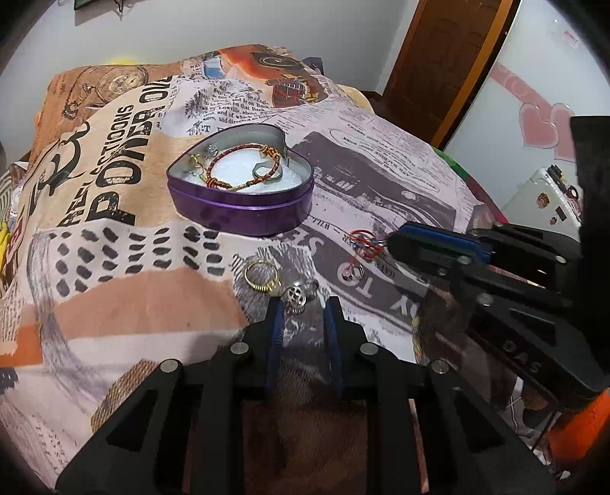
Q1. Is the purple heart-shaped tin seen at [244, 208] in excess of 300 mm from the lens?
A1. No.

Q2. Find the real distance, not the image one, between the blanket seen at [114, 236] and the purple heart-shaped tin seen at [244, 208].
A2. 90 mm.

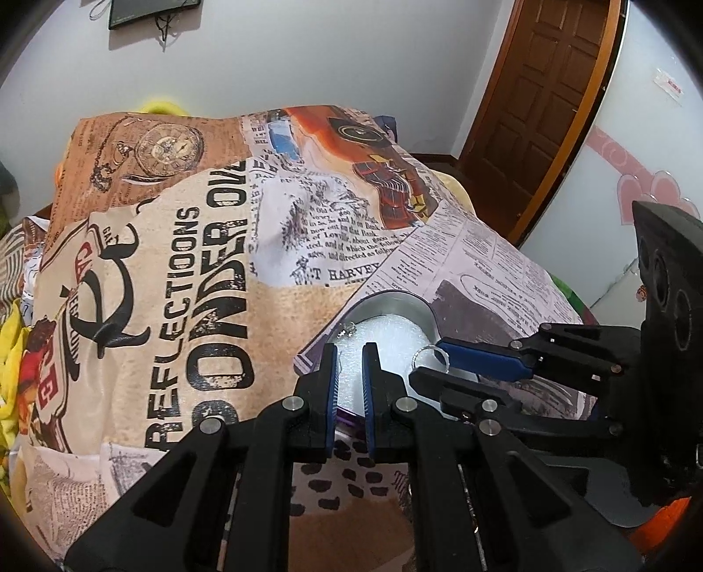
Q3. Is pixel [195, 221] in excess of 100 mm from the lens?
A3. Yes.

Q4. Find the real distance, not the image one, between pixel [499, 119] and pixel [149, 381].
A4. 2183 mm.

